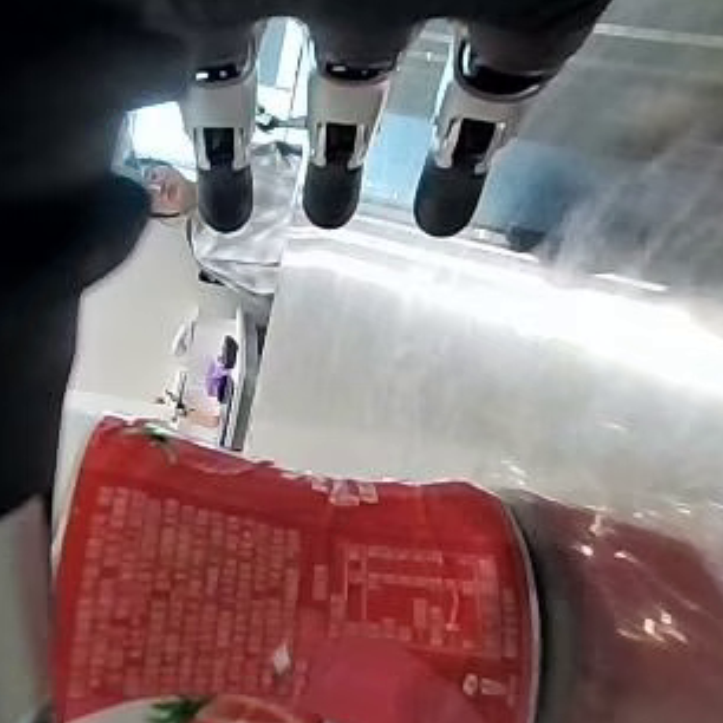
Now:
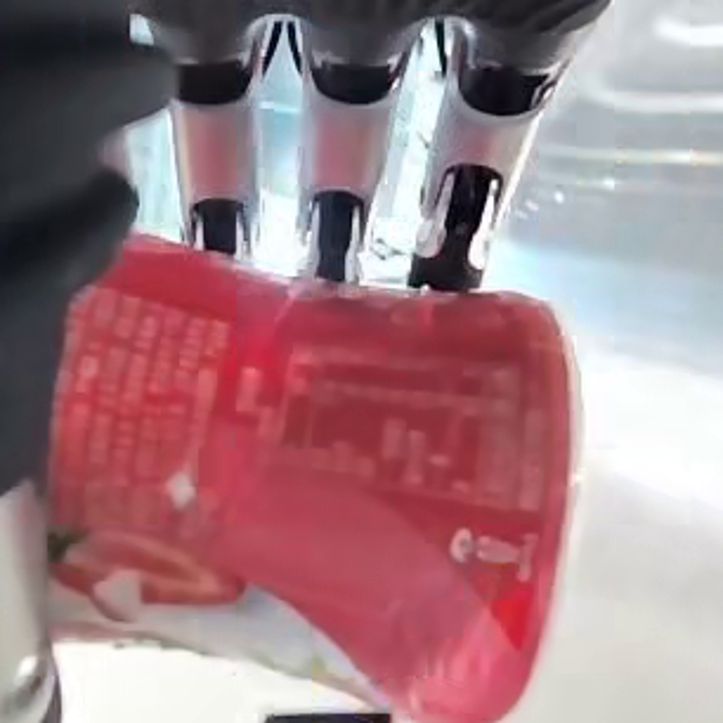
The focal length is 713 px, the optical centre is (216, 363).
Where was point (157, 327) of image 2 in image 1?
moved
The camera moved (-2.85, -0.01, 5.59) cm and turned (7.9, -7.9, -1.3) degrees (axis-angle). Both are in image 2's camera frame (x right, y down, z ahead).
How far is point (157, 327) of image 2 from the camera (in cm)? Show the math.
In image 1: it moved, so can't triangulate
Depth by eye ≈ 10.0 cm
